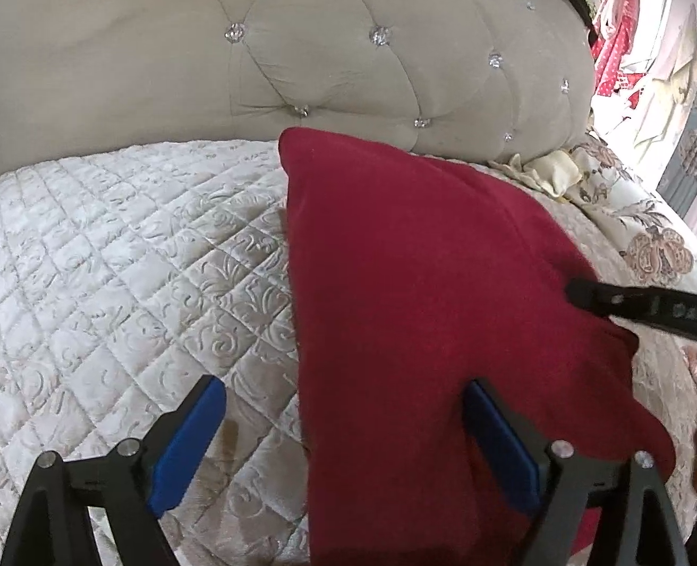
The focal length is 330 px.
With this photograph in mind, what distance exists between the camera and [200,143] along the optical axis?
0.998 feet

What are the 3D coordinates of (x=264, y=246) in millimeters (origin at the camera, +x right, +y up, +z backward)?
(-56, 25, -210)

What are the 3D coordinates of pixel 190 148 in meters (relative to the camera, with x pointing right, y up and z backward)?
(-0.165, 0.141, -0.292)

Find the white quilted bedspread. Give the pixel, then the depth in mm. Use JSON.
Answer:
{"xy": [92, 257], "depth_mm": 170}

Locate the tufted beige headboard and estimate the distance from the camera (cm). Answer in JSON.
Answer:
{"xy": [304, 44], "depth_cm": 27.7}

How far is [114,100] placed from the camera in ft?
0.852

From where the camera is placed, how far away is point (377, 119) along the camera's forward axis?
0.357 m

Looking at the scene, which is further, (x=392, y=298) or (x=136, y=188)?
(x=136, y=188)

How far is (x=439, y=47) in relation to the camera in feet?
0.984

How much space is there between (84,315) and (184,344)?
71 millimetres

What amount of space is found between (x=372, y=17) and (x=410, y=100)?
0.114 metres

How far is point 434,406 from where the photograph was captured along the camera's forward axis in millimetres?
104

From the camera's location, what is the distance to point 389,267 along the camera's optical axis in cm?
13.2

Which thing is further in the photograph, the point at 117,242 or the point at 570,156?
the point at 570,156

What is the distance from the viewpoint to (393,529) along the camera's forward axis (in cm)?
7.9

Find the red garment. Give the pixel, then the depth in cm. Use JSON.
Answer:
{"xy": [426, 299], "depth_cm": 12.5}

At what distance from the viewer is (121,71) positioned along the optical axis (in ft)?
0.791

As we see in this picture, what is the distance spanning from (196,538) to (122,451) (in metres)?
0.063

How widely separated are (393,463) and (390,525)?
21 millimetres

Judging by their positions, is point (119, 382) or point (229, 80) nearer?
point (119, 382)
